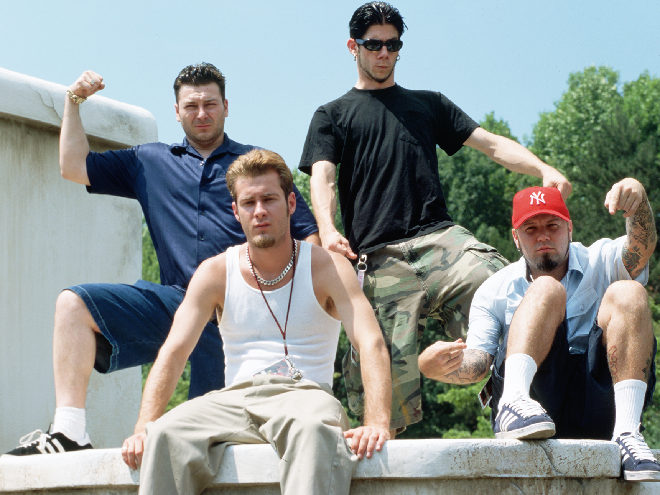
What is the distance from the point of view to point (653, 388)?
3480mm

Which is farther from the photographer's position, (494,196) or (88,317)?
(494,196)

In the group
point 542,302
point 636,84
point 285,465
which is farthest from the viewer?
point 636,84

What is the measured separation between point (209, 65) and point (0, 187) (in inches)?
60.4

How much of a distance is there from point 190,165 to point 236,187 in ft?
3.20

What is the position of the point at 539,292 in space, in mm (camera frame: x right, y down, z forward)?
(873, 188, 3255)

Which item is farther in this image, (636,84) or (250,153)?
(636,84)

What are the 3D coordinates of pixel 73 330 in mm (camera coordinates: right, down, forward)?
(-1169, 378, 3578)

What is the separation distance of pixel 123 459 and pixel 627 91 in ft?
143

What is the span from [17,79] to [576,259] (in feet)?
11.7

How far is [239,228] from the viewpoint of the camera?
4.19 metres

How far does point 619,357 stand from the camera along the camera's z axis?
10.5 feet

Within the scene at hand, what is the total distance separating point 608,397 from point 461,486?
872 mm

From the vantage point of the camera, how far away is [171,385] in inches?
124

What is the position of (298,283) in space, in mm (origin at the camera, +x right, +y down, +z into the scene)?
(-138, 155, 3399)

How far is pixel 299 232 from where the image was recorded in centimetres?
429

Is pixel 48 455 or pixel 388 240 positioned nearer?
pixel 48 455

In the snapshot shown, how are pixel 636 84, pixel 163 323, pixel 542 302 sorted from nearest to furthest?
pixel 542 302 < pixel 163 323 < pixel 636 84

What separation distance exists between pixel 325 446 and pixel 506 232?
3273 cm

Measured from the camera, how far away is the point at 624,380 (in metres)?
3.17

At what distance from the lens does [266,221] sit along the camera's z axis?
11.1ft

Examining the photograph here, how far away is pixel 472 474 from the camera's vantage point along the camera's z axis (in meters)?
2.81

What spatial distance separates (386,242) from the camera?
14.2 feet
